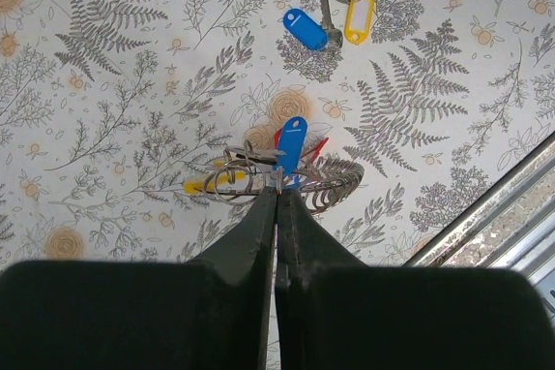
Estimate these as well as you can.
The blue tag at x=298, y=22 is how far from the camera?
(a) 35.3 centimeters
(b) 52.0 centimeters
a
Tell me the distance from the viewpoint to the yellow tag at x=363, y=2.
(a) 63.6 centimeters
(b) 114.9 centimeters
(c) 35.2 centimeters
c
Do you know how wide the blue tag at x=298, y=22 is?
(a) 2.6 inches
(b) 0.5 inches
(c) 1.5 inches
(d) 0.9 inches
d
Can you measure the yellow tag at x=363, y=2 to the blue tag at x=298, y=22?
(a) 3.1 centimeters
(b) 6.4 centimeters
b
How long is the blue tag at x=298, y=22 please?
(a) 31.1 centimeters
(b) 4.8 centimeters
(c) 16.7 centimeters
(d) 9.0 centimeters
b
